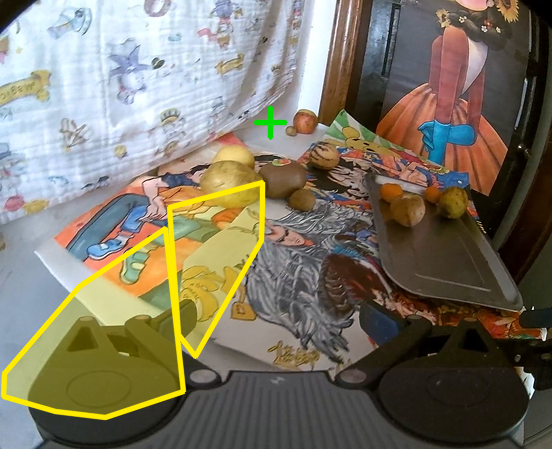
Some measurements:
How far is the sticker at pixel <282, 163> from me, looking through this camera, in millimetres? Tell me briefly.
It's 297 mm away.
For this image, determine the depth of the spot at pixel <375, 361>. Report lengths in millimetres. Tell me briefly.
The camera is 65 mm from the spot at pixel <375, 361>.
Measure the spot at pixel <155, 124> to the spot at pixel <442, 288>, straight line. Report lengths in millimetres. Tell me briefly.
Just about 366 mm.
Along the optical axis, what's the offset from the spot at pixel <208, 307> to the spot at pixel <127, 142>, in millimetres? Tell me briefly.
69 mm behind.
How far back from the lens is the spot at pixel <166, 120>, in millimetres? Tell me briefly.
I'd estimate 268 mm.
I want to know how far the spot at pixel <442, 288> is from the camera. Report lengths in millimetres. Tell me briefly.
Its depth is about 220 mm.
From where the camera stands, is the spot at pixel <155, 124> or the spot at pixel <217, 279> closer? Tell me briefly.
The spot at pixel <217, 279> is in front.
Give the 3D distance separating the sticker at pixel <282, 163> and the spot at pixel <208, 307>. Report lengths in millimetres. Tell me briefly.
Around 198 mm.
